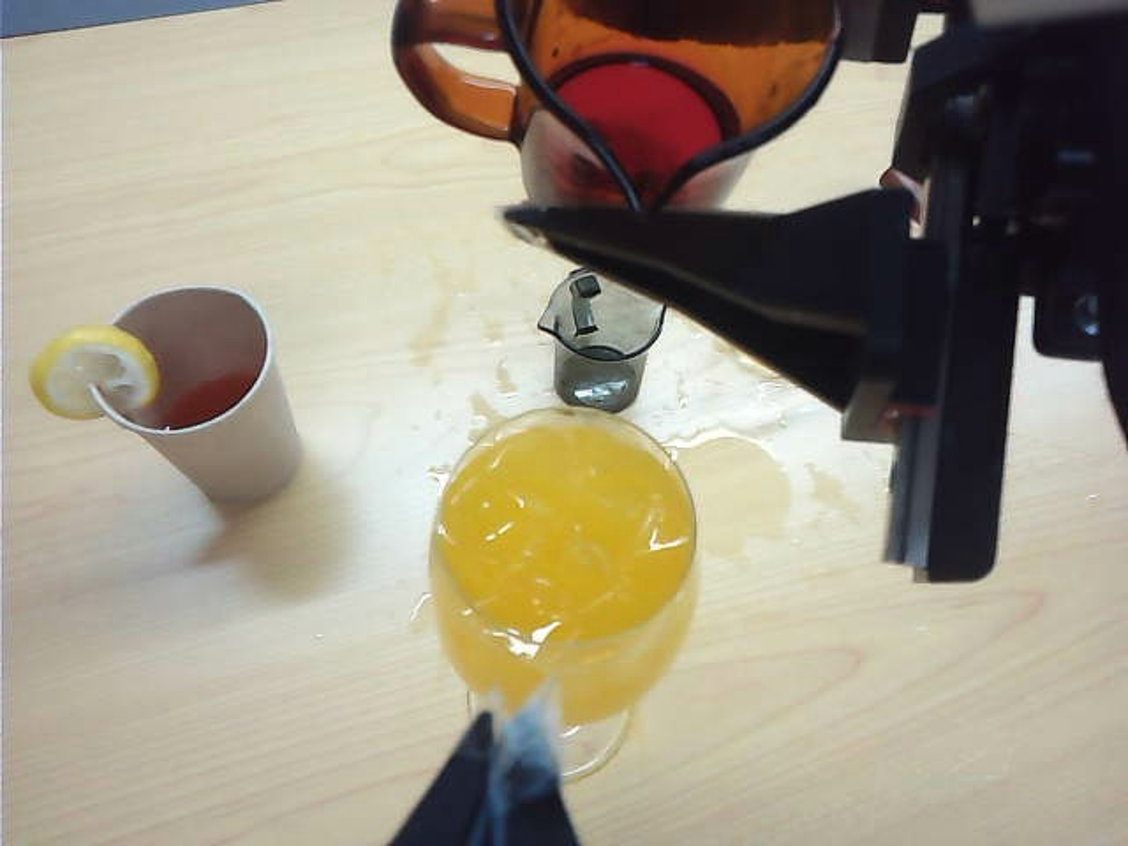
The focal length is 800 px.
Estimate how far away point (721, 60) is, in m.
0.159
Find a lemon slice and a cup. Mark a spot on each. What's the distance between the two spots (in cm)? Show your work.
Lemon slice: at (89, 356), depth ≈ 32.7 cm
Cup: at (221, 422), depth ≈ 32.7 cm
Difference in the image plane ≈ 6.0 cm
Depth difference = 32.7 − 32.7 = 0.0 cm
Distance = √(difference in the image plane² + depth difference²) = √(6.0² + 0.0²) = 6.0 cm
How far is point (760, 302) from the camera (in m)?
0.138
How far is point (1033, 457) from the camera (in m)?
0.444
